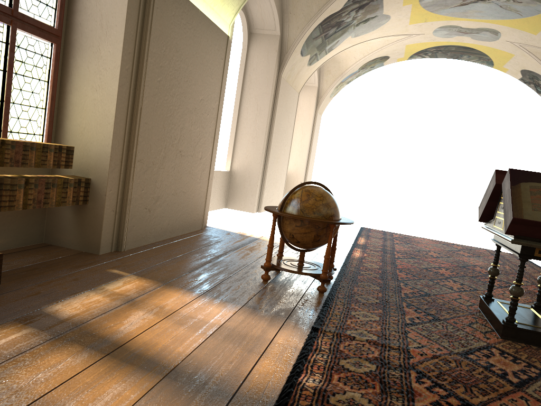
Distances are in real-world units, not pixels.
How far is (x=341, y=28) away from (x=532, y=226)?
38.5 ft

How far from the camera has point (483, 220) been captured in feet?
21.7

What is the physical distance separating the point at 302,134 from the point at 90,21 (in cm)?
1575

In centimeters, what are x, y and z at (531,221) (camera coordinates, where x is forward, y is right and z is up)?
(495, 276, -9)

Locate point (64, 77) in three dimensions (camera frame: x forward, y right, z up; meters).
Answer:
(6.42, -2.83, 1.84)

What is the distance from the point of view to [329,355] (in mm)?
4139

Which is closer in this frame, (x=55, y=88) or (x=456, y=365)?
(x=456, y=365)

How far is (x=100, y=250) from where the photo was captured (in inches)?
256

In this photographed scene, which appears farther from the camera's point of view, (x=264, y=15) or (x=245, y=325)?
(x=264, y=15)

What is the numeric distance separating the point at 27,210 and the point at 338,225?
13.8ft

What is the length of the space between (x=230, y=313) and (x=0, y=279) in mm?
2287

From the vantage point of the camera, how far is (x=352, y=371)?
12.7 feet

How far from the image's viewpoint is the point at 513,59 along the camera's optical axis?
62.5 feet

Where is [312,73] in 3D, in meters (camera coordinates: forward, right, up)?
(17.04, 1.53, 5.06)

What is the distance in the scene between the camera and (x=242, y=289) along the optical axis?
589 cm

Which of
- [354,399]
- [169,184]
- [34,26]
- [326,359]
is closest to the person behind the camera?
[354,399]

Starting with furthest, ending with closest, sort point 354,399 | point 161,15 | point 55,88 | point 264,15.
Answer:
point 264,15 → point 161,15 → point 55,88 → point 354,399

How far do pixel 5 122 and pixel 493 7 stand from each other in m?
14.9

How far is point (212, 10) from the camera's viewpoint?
8.50m

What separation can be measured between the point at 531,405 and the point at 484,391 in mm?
354

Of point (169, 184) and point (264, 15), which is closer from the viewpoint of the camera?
point (169, 184)

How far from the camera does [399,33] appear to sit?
1776 cm

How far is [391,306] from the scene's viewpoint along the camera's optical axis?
604cm
